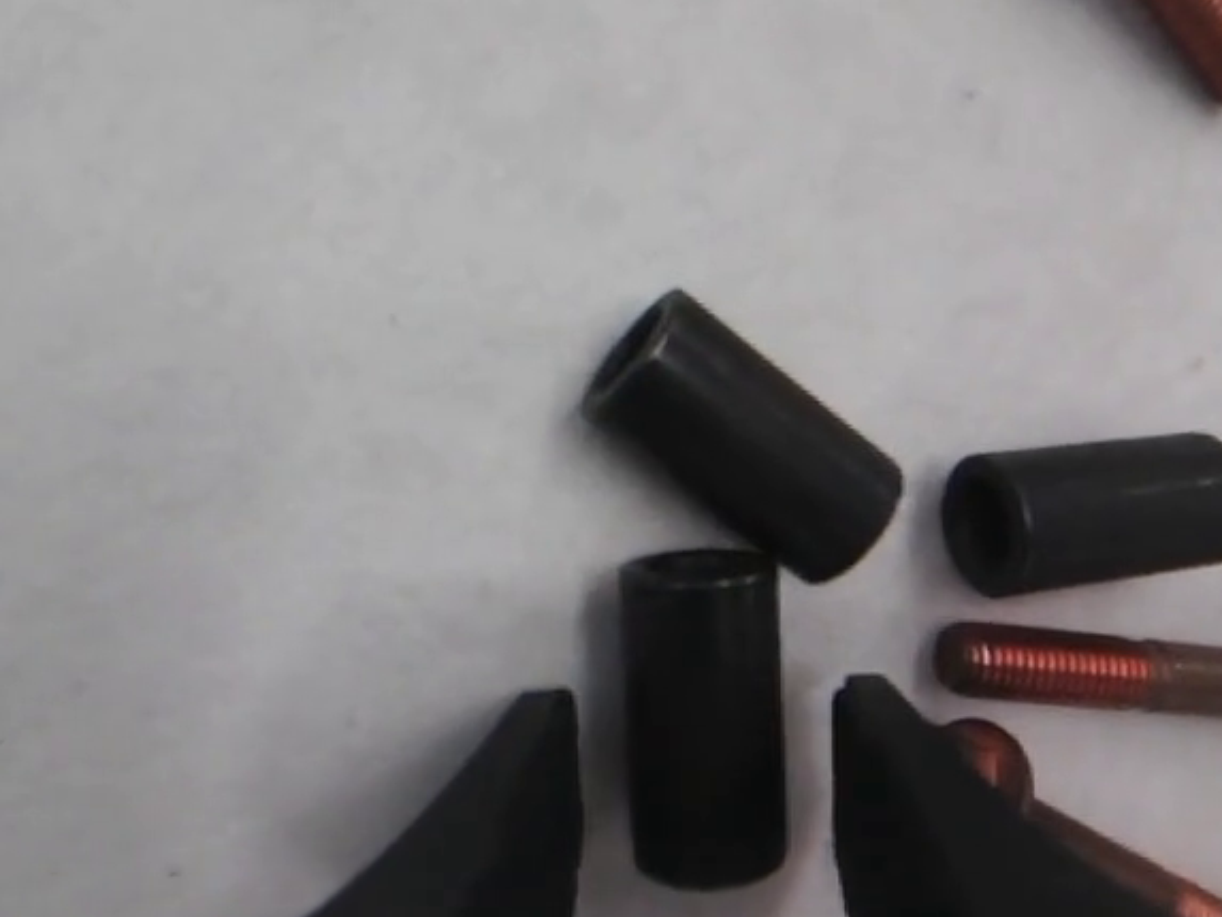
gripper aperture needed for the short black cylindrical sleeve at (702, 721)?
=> 0.7 in
